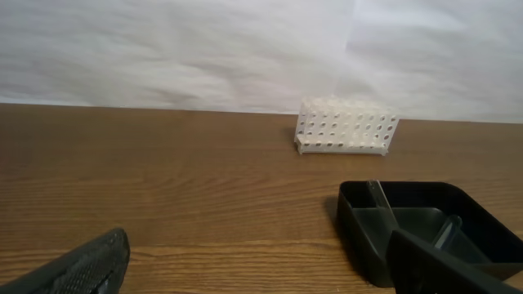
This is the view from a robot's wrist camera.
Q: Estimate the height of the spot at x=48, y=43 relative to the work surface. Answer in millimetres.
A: Its height is 131 millimetres.
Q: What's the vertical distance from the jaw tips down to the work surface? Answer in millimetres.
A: I'd estimate 173 millimetres.
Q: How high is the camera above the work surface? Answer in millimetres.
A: It's 252 millimetres up.
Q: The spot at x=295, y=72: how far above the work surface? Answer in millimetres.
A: Its height is 104 millimetres.
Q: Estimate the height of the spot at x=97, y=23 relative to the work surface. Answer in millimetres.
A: Its height is 176 millimetres.
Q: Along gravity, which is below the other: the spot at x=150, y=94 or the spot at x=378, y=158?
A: The spot at x=378, y=158 is lower.
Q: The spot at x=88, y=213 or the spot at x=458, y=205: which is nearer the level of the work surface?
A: It's the spot at x=88, y=213.
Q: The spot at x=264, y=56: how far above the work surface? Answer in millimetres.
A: Its height is 136 millimetres.
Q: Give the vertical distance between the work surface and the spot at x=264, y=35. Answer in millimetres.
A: Its height is 178 millimetres.
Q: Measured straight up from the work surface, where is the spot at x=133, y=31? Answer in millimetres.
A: It's 166 millimetres up.
